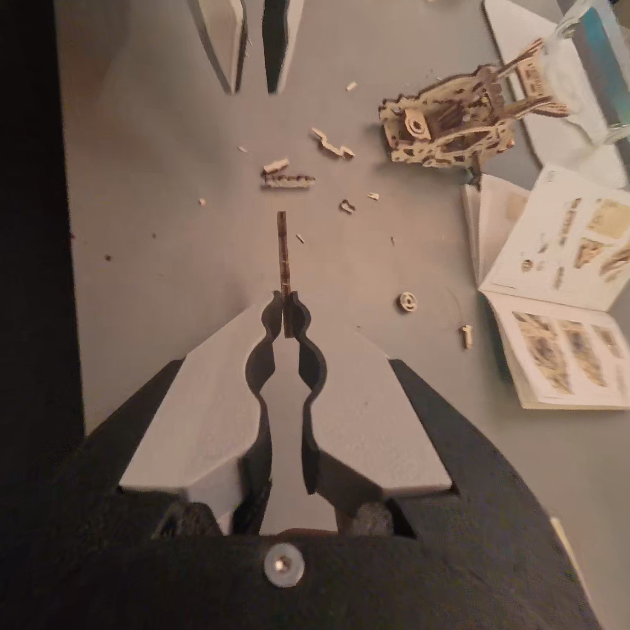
1. For the spot at pixel column 361, row 13 and the thin dark wooden strip near column 282, row 250, how much farther from the camera is the first in millimetres?
136
2. Camera-to-partly built wooden model near column 455, row 126 range in millimetres?
254
3. Which of the spot at pixel column 116, row 53 and the grey table near column 153, row 317 is the camera farther from?
spot at pixel column 116, row 53
4. distance camera the spot at pixel column 488, row 414
In millimetres, please.
234
